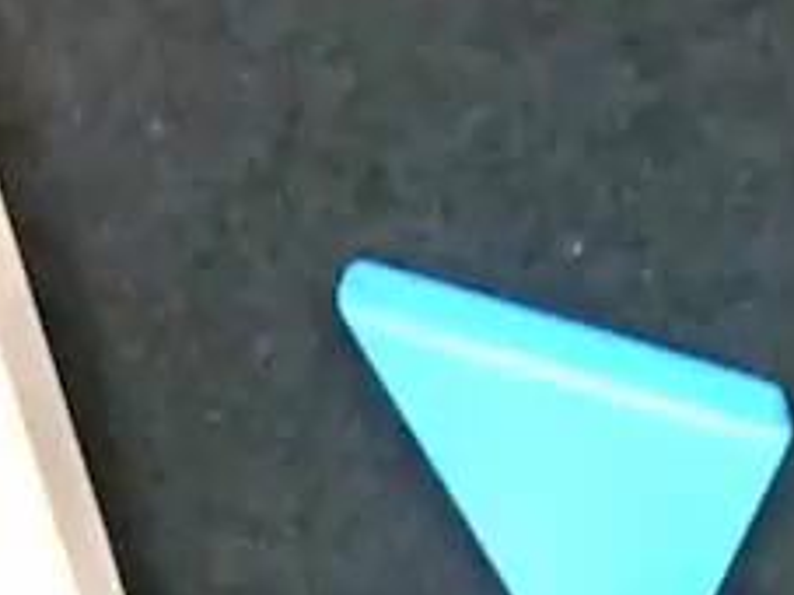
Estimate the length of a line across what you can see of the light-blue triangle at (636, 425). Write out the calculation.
True span ≈ 2.5 cm
Endpoints: (471, 525), (726, 372)
Apparent span = sqrt((726 - 471)^2 + (525 - 372)^2) = 297 px
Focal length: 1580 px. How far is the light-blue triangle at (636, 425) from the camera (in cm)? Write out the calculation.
Depth = focal length * true span / apparent span = 1580 * 2.5 / 297 = 13.3 cm
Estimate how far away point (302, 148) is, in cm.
12.3
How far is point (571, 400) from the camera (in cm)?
12.8
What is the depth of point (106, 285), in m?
0.130
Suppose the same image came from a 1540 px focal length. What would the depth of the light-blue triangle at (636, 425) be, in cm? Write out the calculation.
Depth = focal length * true span / apparent span = 1540 * 2.5 / 297 = 13.0 cm
